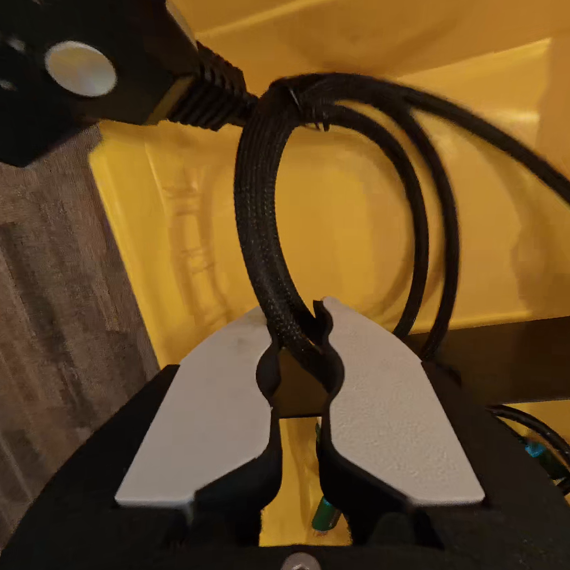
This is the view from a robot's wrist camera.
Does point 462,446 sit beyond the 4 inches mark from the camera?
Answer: No.
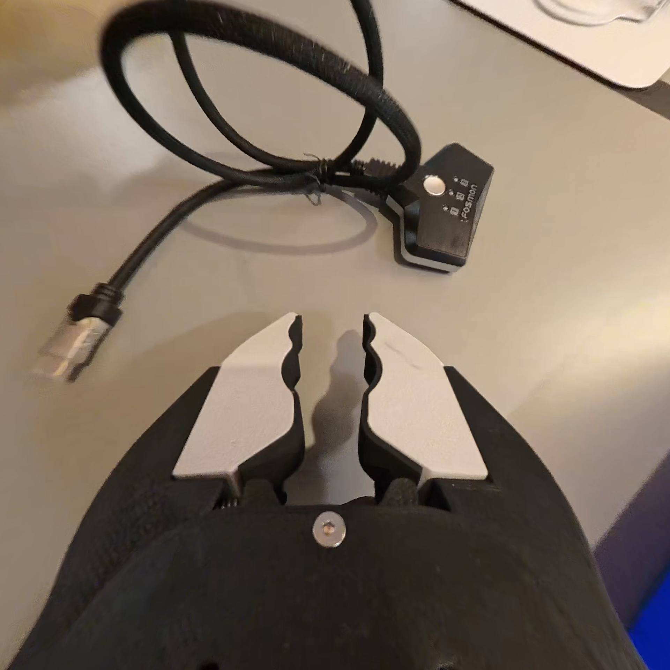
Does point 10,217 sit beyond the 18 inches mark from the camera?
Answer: No.
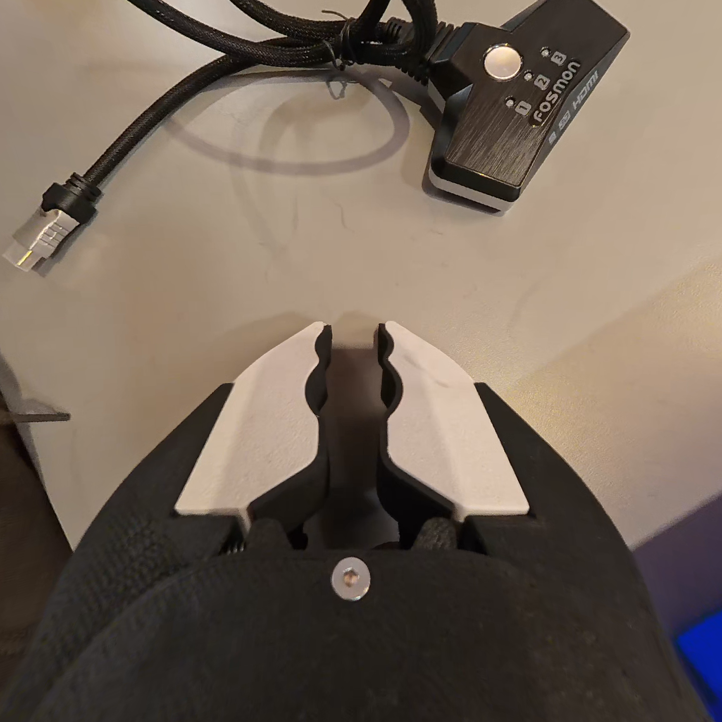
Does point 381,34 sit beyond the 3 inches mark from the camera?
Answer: Yes.
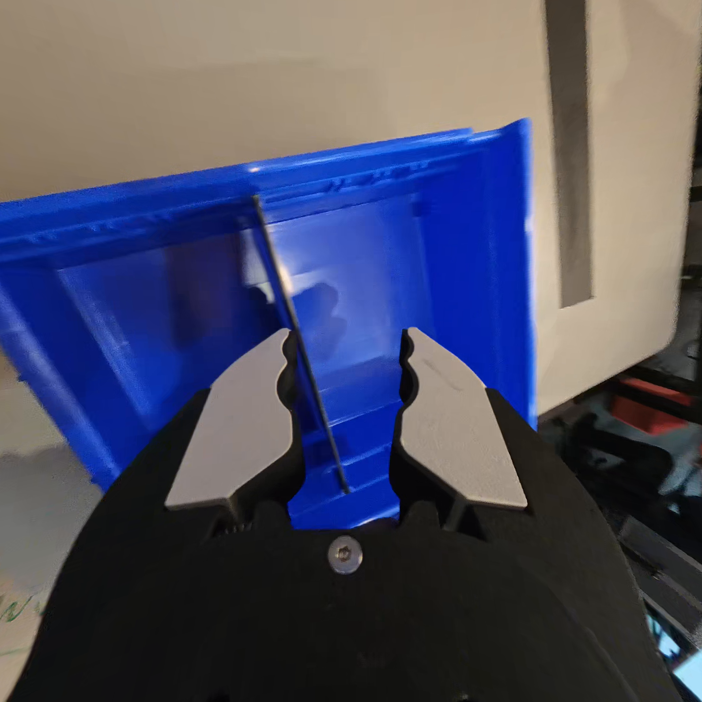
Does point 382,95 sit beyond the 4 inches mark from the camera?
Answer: Yes.
